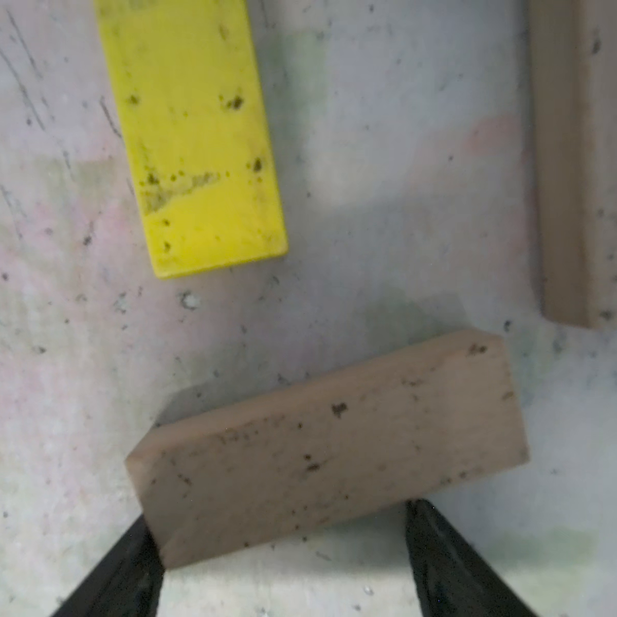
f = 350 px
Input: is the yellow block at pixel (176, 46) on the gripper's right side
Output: No.
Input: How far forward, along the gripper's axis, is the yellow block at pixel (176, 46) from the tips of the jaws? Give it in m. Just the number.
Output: 0.020
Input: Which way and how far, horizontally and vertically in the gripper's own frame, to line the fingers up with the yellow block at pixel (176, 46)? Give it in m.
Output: 0.021 left and 0.102 up
